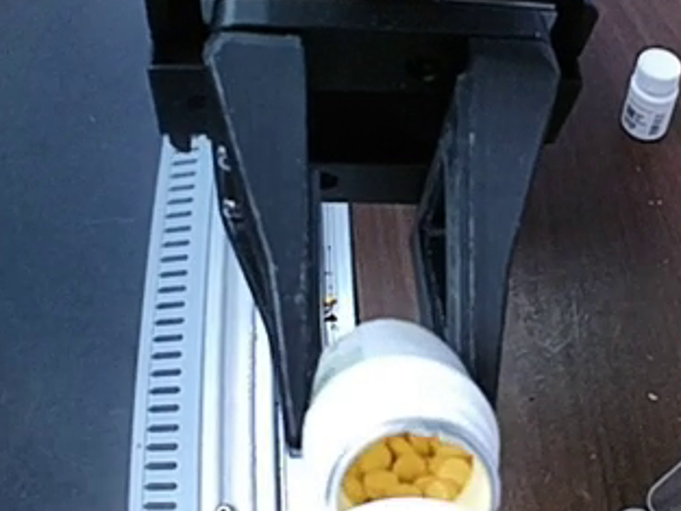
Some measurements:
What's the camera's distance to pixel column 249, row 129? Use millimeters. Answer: It's 134 mm away.
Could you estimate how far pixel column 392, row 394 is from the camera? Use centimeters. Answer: Pixel column 392, row 394 sits about 10.3 cm away.
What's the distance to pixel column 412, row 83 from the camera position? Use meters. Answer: Its depth is about 0.153 m.
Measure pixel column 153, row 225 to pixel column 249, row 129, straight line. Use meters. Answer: Approximately 0.352 m.
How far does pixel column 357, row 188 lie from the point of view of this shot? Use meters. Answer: 0.189 m from the camera.
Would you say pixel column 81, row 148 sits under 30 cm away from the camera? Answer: No.
